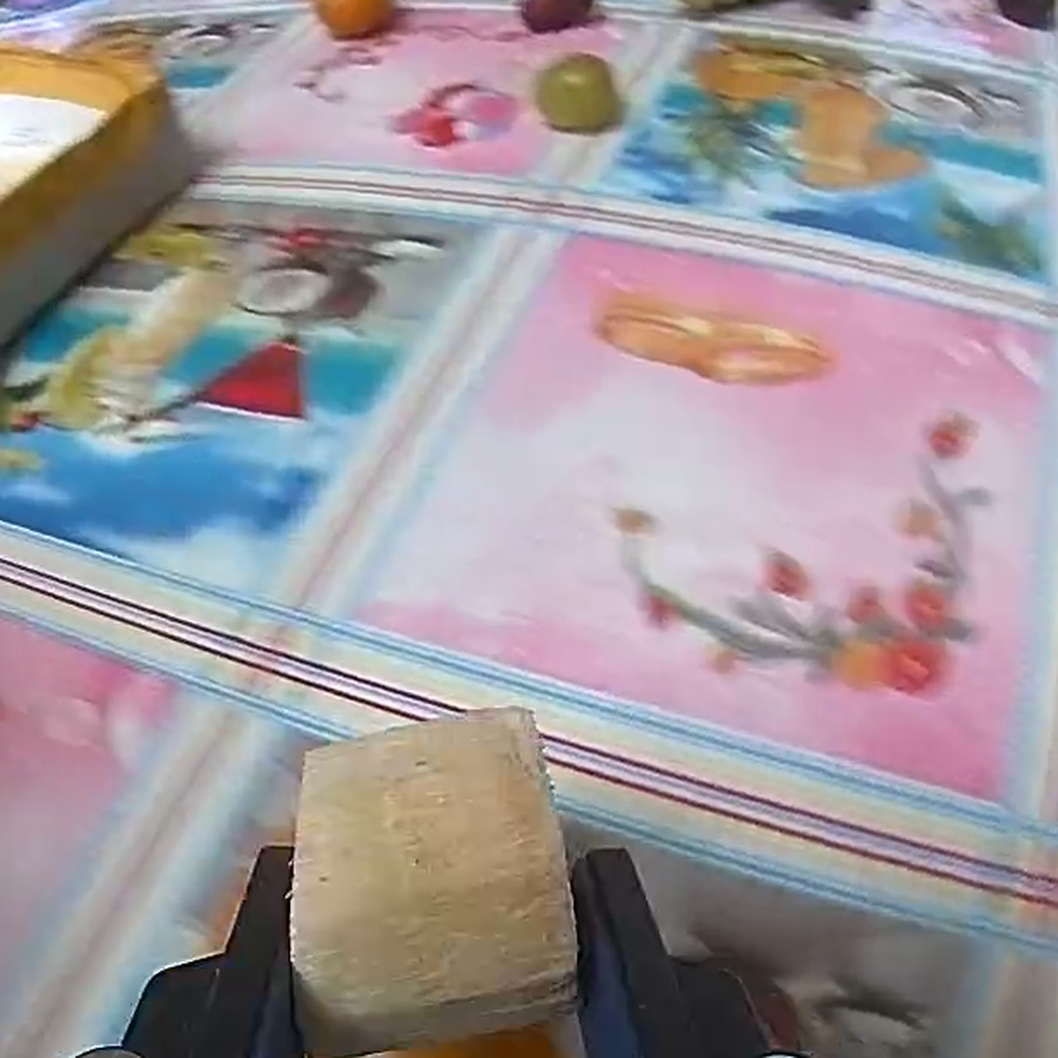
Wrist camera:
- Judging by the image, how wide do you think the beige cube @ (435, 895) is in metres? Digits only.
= 0.029
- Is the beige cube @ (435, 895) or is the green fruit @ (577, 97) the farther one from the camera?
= green fruit
